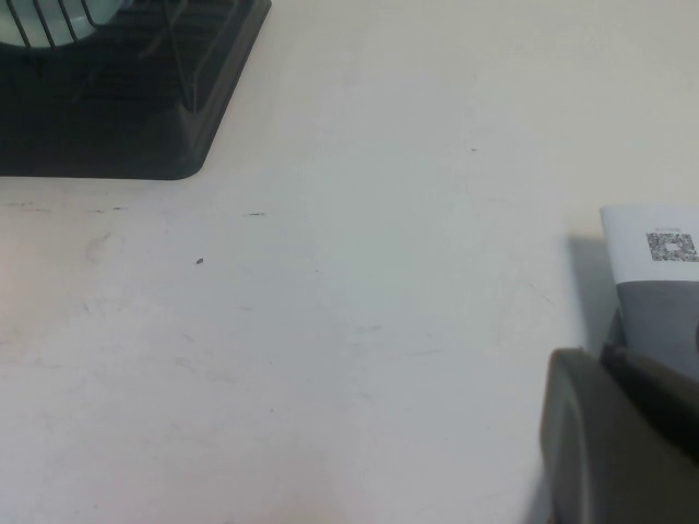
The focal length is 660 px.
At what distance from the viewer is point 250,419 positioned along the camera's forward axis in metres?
0.268

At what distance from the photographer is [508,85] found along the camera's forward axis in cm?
48.2

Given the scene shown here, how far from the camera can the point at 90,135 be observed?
0.384 meters

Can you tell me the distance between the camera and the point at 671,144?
1.365 feet

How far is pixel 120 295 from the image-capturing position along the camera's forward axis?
32.6 centimetres

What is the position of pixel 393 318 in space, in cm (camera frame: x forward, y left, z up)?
(30.9, -2.5, -2.3)

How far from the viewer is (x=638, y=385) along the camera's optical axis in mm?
99

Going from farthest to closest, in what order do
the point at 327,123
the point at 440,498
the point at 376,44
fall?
1. the point at 376,44
2. the point at 327,123
3. the point at 440,498

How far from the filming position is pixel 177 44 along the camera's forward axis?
45.3 cm

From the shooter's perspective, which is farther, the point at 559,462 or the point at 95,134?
the point at 95,134

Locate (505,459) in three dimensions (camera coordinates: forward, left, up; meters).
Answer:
(0.251, -0.062, -0.072)

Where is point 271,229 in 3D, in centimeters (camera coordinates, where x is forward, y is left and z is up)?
(36.2, 3.8, 2.2)

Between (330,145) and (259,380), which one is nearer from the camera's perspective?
(259,380)

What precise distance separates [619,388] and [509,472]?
16.2cm

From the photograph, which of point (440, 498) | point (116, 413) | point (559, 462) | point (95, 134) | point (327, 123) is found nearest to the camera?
point (559, 462)

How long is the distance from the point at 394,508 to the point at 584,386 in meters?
0.156

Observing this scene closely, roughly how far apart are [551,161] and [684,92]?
0.462 feet

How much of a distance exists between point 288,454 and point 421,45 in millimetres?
391

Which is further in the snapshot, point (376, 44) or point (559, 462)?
point (376, 44)

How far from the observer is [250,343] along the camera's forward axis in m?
0.300

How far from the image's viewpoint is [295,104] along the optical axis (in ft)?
1.544

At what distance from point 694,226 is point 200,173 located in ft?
0.892

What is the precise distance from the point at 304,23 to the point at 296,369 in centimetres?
39.3
